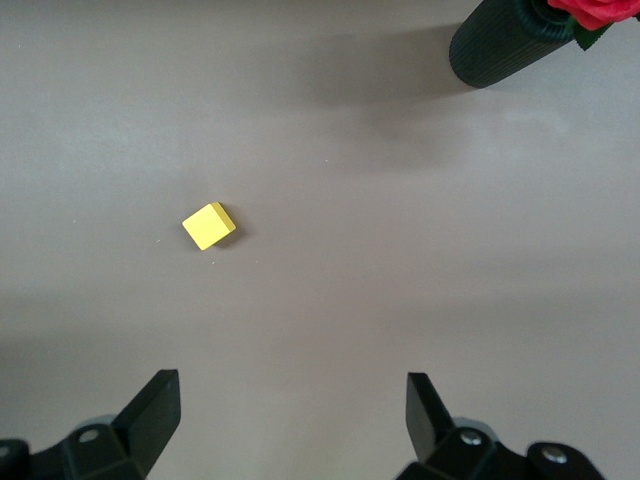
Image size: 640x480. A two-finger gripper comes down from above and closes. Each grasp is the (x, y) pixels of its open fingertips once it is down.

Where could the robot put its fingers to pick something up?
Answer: [[195, 203], [223, 248]]

